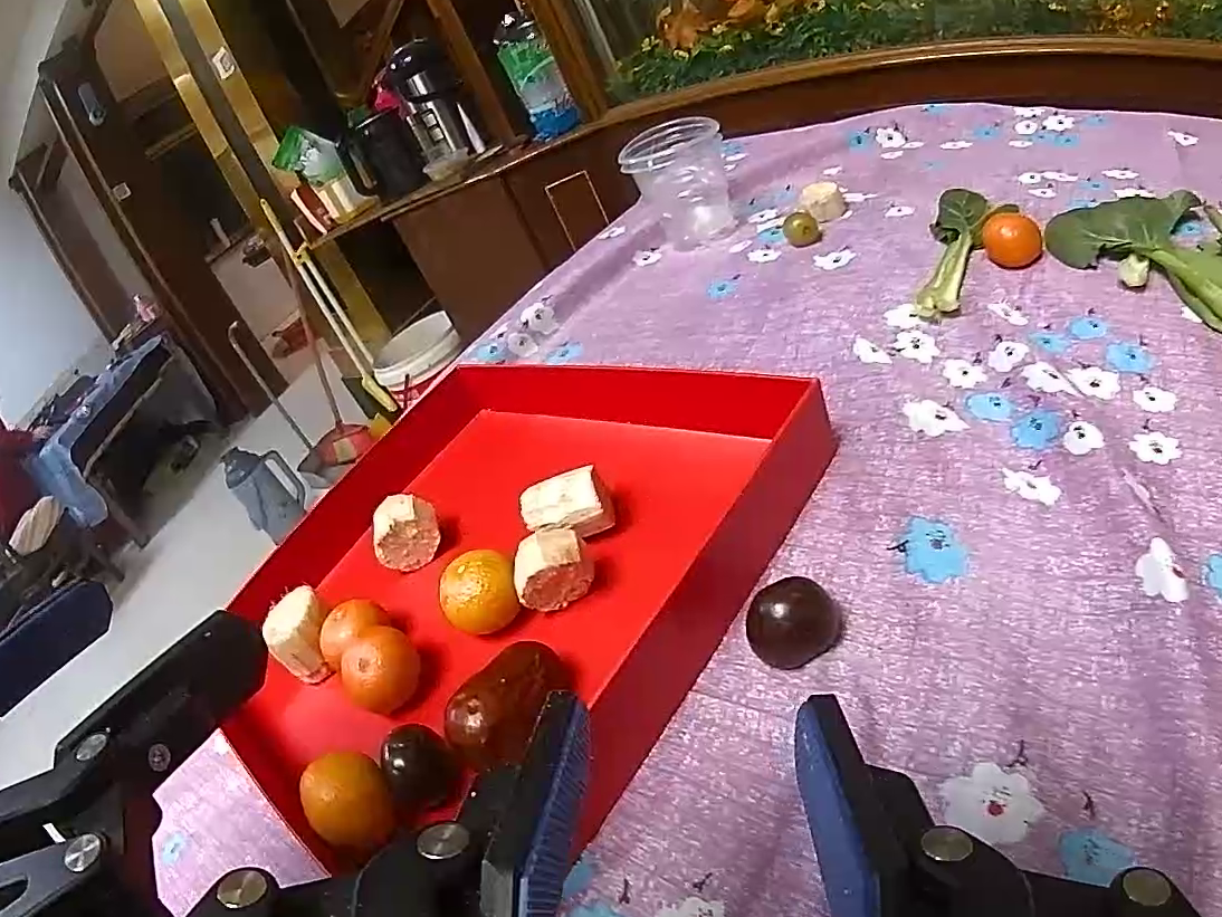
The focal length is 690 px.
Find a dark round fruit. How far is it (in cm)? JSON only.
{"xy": [793, 619], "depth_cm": 19.8}
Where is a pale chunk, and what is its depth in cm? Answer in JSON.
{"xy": [823, 200], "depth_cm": 42.6}
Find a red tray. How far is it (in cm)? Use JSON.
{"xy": [788, 445], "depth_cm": 23.7}
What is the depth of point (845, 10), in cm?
99.8
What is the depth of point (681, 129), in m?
0.44
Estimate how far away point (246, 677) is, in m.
0.12
